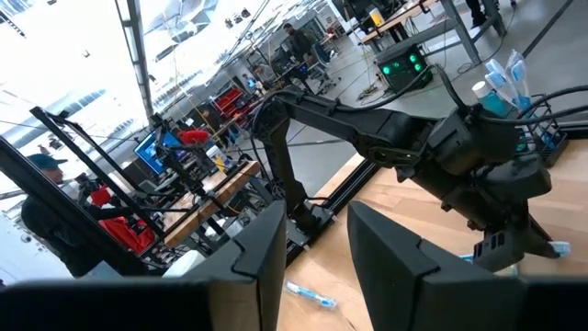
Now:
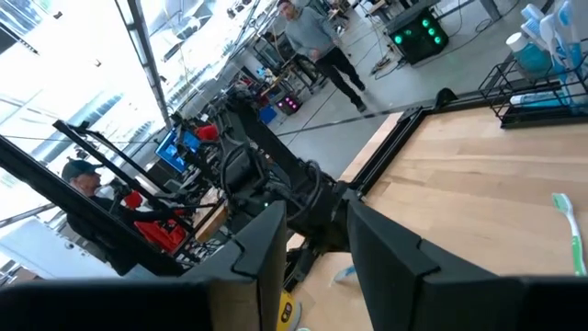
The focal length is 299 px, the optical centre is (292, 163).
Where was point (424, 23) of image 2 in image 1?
[412, 58]
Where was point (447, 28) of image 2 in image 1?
[432, 66]
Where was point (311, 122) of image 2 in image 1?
[296, 139]
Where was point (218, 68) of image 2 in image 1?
[209, 75]
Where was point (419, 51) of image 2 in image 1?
[404, 84]
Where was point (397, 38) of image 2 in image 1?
[385, 68]
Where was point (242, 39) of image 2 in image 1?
[236, 49]
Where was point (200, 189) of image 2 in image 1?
[176, 193]
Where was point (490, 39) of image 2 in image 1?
[469, 81]
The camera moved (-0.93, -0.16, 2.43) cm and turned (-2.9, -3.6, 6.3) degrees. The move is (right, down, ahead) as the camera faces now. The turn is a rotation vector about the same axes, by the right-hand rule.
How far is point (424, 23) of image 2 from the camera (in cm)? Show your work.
Same point in image 1: (412, 58)
Lens distortion: small
Without the rotation = (412, 58) rotated by (2.9, 3.6, -6.3) degrees = (423, 23)
Disparity in x = 423 - 424 = -1 px, too small to triangulate
Depth by eye ≈ 326.5 cm
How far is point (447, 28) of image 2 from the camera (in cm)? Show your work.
Same point in image 1: (432, 66)
Lens distortion: small
Without the rotation = (432, 66) rotated by (2.9, 3.6, -6.3) degrees = (446, 29)
Disparity in x = 446 - 447 = -1 px, too small to triangulate
Depth by eye ≈ 347.6 cm
